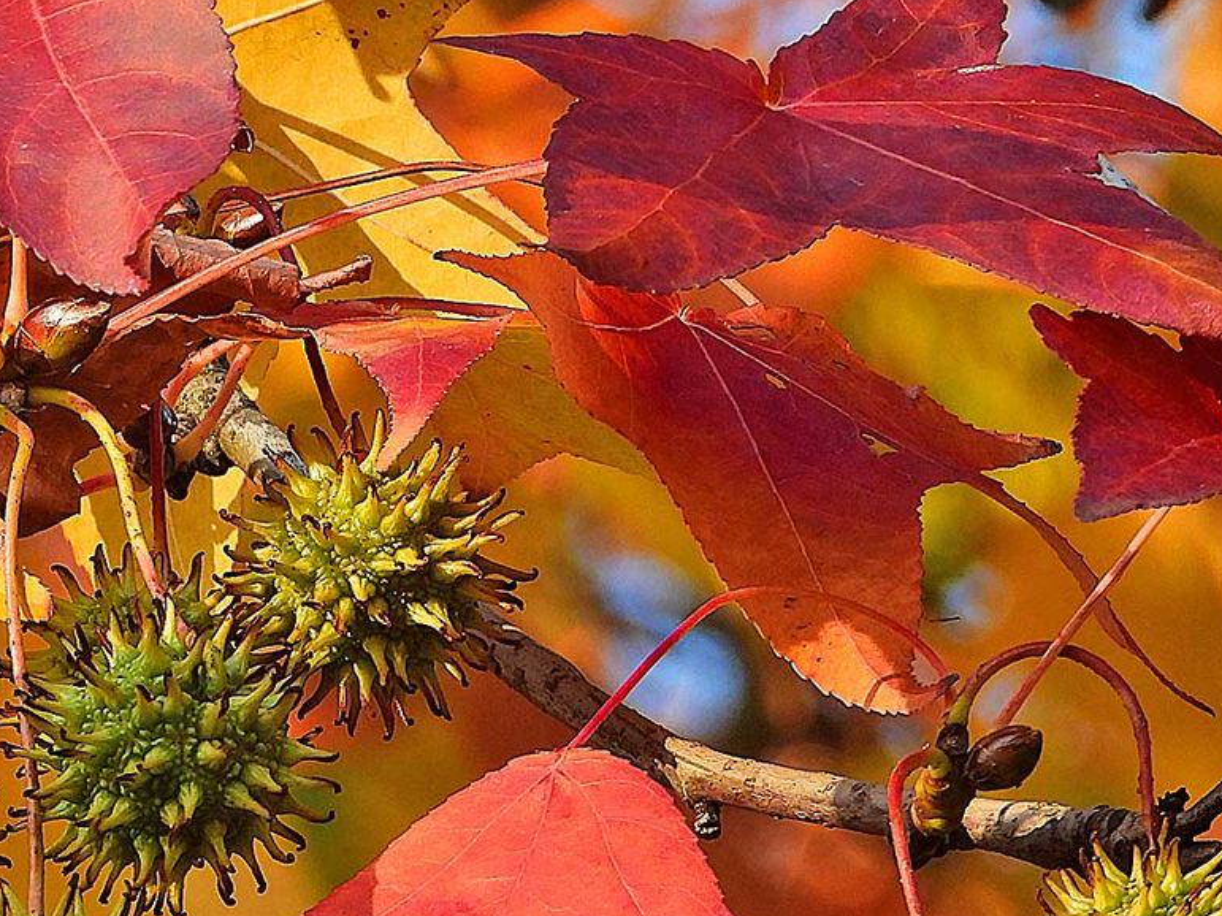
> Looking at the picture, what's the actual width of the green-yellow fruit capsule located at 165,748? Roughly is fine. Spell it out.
thirty-four millimetres
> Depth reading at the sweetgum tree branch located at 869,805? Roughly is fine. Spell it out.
three hundred forty-five millimetres
